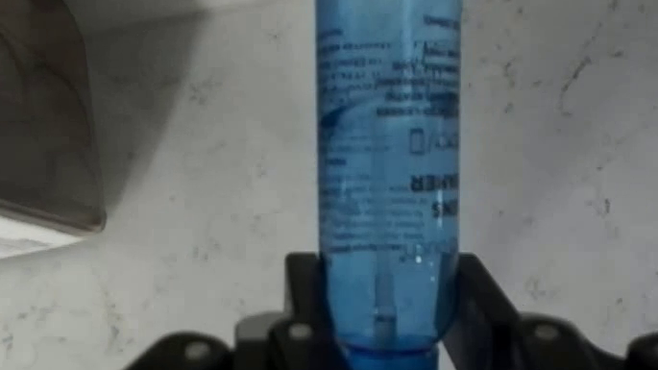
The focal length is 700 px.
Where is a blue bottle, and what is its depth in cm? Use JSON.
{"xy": [387, 144], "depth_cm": 14.6}
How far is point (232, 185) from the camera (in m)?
0.24
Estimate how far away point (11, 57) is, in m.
0.18
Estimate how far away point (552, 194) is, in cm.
22.1
